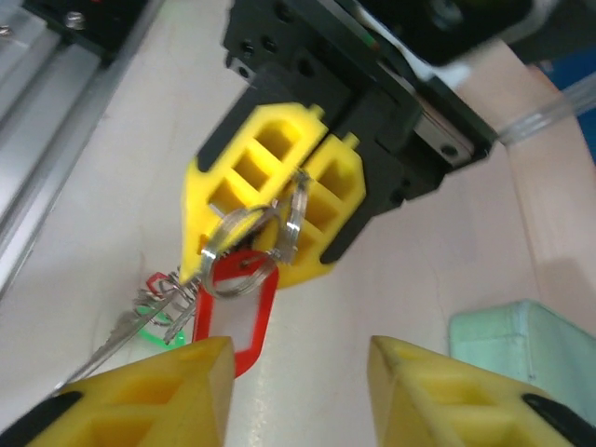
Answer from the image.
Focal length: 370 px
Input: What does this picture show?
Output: It shows a second gripper with yellow fingers holding a metal ring and a red-framed tag over a pale surface, seen from my own gripper's camera.
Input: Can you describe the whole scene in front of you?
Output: Another black gripper with yellow fingers is holding a metal ring with a red-framed tag above a pale surface. Metal keys and bits of red and green are behind the tag, and a pale teal box-like object is on the right. A metal rail runs along the left side, and the yellow fingers of my own gripper show at the bottom.
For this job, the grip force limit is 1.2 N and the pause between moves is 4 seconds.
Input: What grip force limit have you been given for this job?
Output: 1.2 N
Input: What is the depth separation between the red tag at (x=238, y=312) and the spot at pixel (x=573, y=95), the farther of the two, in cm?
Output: about 63.2 centimeters
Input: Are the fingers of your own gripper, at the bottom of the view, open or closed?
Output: Open
